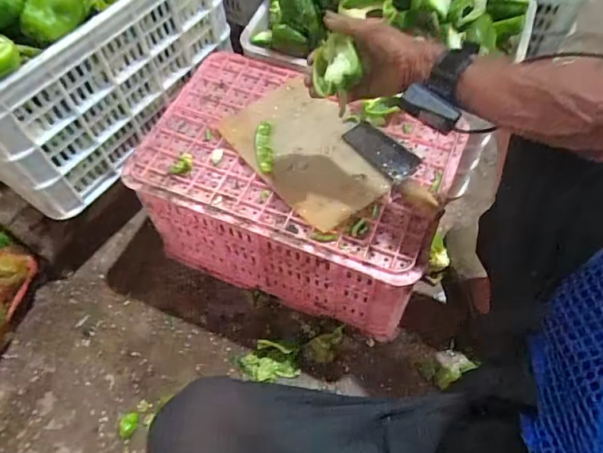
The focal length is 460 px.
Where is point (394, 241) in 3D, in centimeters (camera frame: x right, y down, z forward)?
(13.7, 2.2, 68.2)

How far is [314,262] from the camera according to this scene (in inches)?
28.74

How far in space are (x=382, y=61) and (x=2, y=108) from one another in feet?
1.732

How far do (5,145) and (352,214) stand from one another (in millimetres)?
525

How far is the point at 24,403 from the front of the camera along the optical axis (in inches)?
33.42

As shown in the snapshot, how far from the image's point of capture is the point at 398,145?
764mm

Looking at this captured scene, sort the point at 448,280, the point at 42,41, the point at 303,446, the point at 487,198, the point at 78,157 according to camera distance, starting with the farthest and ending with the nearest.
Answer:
the point at 487,198, the point at 448,280, the point at 78,157, the point at 42,41, the point at 303,446

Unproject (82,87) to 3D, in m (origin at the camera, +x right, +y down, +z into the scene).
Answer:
(-0.356, -0.226, 0.749)

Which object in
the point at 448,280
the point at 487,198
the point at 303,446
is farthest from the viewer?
the point at 487,198

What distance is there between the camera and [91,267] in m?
1.000

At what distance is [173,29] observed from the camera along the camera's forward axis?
0.872 meters

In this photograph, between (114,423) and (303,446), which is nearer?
(303,446)

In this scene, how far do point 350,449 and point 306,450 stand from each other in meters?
0.036

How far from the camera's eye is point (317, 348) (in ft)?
2.849

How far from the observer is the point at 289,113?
2.686 ft

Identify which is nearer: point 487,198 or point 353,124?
point 353,124

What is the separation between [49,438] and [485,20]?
3.554 ft

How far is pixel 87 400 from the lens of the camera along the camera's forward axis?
846mm

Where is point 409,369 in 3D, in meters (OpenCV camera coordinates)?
(0.199, 0.262, 0.847)

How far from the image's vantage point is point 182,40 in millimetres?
915

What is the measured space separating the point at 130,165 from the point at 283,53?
38.2 centimetres

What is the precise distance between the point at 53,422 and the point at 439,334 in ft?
2.368

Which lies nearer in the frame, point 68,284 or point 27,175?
point 27,175
